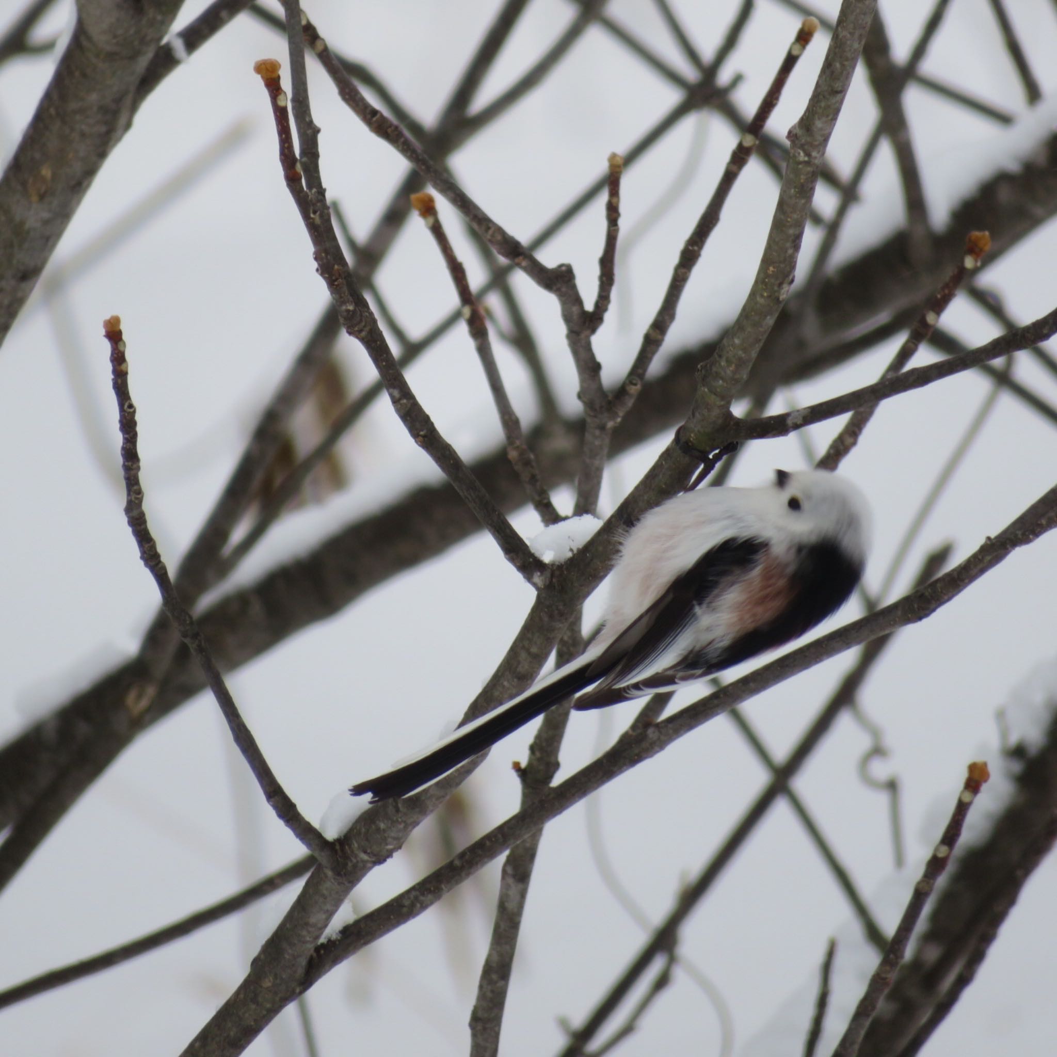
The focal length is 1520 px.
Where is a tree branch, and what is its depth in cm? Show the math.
Position in the image: (187, 621)
Edges: (102, 324), (326, 866)
Size in pixels = √((326 − 102)² + (866 − 324)²) = 586 px
True size ≈ 13.0 cm
Distance = focal length × true size ÷ size in pixels = 1520 × 13.0 ÷ 586 = 33.7 cm
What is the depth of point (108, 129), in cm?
41.8
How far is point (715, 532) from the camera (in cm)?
43.7
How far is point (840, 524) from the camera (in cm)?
44.0
